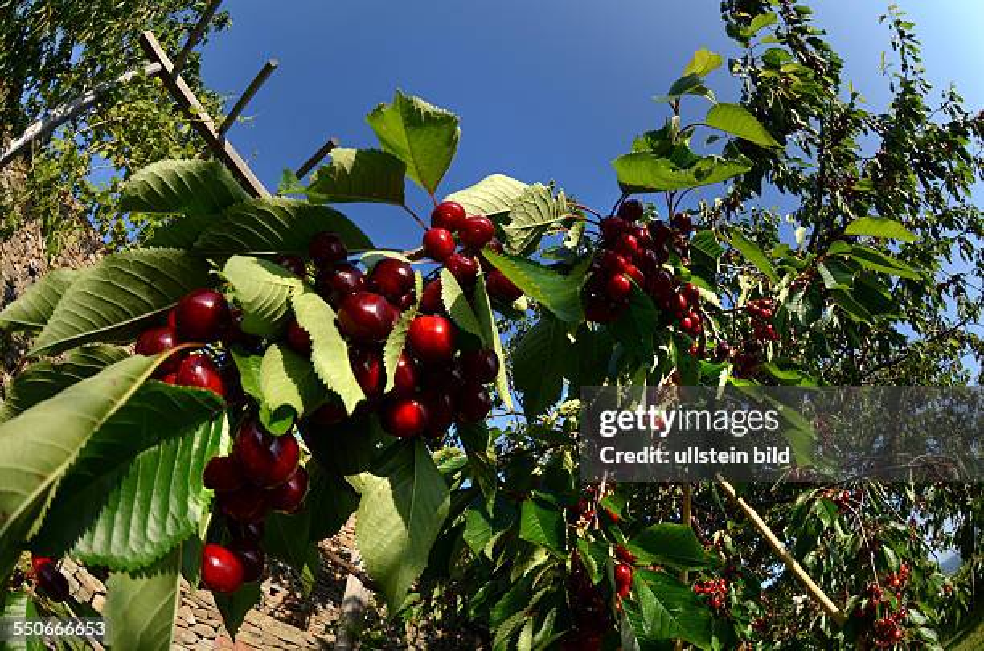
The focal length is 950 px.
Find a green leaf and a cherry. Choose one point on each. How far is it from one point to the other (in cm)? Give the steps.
Green leaf: pixel (121, 298), depth: about 40.6 cm
Cherry: pixel (266, 455), depth: about 38.0 cm
Offset across the image: about 9.4 cm
Depth offset = 40.6 - 38.0 = 2.6 cm
Distance = sqrt(offset across the image^2 + depth offset^2) = sqrt(9.4^2 + 2.6^2) = 9.8 cm
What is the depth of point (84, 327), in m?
0.405
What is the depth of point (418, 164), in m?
0.471
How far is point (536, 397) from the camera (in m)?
0.602
